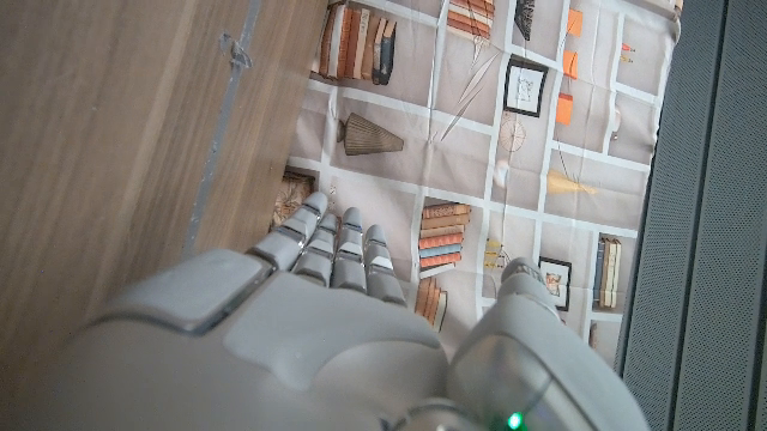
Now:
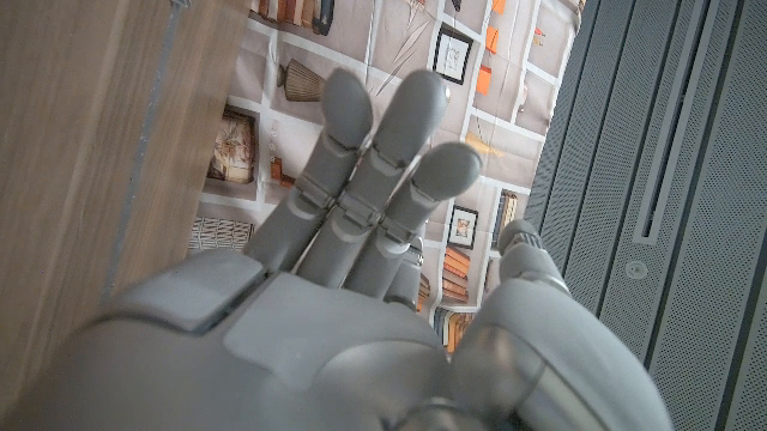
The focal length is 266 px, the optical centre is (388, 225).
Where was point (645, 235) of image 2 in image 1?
out of view
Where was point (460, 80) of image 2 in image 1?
[536, 113]
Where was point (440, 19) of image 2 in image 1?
[508, 51]
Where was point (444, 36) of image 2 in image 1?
[513, 68]
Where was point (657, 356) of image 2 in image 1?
out of view
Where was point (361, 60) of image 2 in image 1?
[423, 105]
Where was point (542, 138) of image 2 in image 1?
[645, 167]
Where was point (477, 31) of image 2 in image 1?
[552, 58]
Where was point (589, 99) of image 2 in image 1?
[682, 117]
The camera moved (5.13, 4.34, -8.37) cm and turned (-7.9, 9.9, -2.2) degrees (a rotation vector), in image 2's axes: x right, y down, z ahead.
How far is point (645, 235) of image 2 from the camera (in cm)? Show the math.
In image 1: out of view, so can't triangulate
Depth by eye ~ 110.8 cm
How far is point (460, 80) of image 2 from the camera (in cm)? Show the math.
In image 1: (536, 113)
Lens distortion: small, but non-square pixels can throw off triangulation
Depth by eye ~ 70.5 cm
